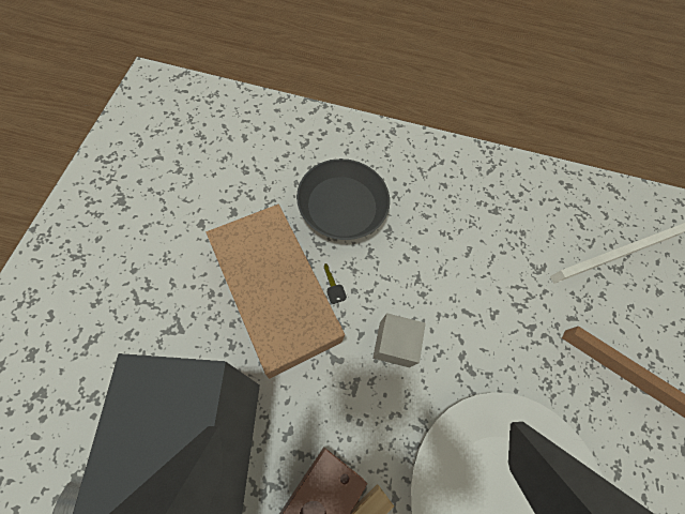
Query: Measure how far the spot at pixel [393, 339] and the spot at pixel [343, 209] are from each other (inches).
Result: 7
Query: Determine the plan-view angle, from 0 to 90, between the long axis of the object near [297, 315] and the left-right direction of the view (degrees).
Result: 63
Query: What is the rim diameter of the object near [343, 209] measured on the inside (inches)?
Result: 4
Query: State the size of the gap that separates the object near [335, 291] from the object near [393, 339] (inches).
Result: 2
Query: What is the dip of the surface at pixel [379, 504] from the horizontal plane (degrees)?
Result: 0
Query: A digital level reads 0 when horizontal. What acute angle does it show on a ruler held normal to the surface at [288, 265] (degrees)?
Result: 90
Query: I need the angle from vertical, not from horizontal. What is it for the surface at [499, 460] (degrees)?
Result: 90
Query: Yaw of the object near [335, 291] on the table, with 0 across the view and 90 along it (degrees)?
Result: 70
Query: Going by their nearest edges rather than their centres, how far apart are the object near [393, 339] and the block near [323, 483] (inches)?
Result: 4
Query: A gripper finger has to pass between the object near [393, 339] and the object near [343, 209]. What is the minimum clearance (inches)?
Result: 4
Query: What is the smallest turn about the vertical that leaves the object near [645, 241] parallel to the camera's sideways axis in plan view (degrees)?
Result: 21
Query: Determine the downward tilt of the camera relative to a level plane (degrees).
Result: 67
